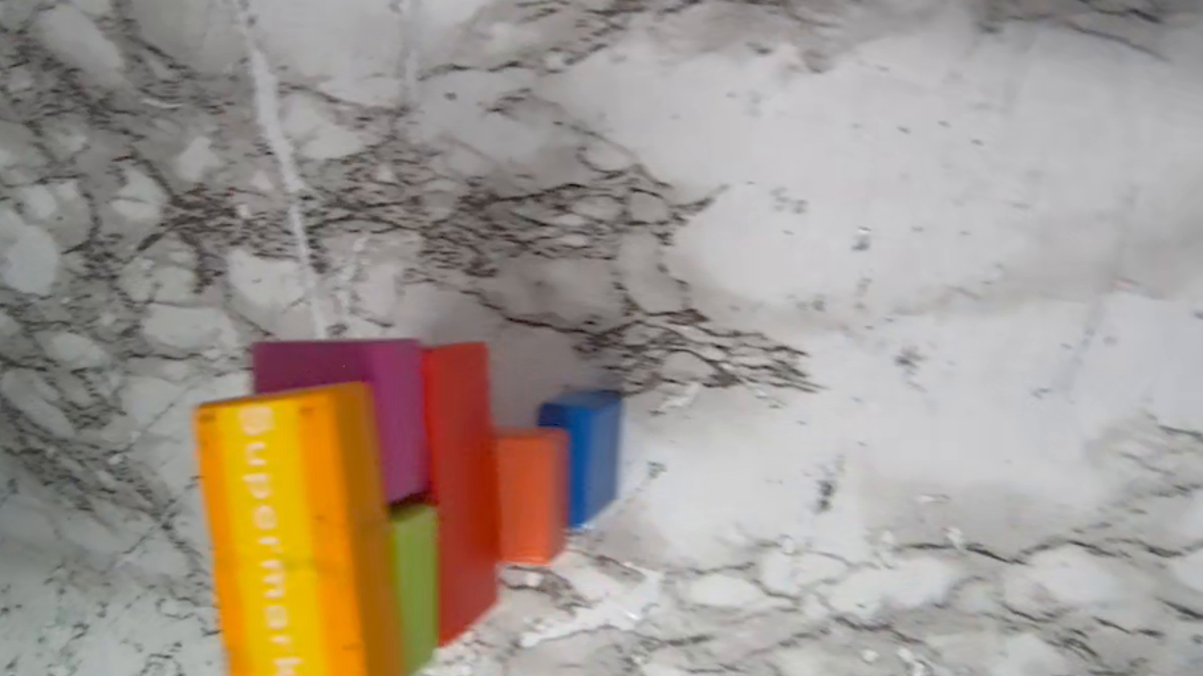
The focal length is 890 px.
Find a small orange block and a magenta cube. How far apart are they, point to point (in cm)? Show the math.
Small orange block: pixel (525, 450), depth ≈ 21.4 cm
Magenta cube: pixel (383, 361), depth ≈ 17.1 cm
Gap across the image ≈ 2.8 cm
Depth gap = 21.4 - 17.1 = 4.3 cm
Total distance = √(gap across the image² + depth gap²) = √(2.8² + 4.3²) = 5.1 cm
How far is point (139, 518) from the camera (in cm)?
28.4
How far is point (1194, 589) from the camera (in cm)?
23.1
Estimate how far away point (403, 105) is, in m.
0.264
